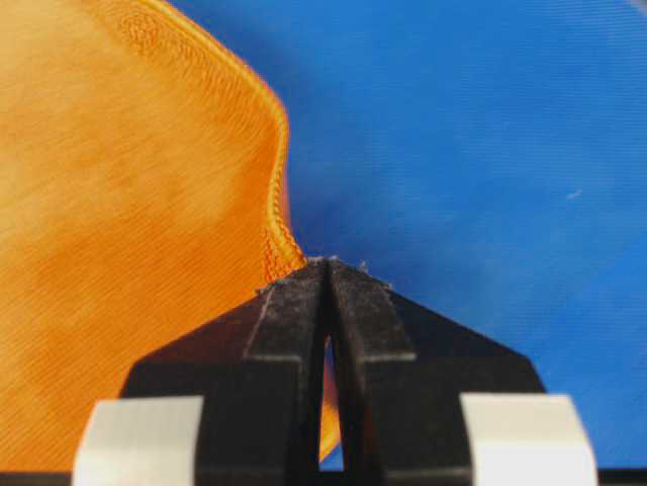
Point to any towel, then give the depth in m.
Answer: x=121, y=203, 0.22 m
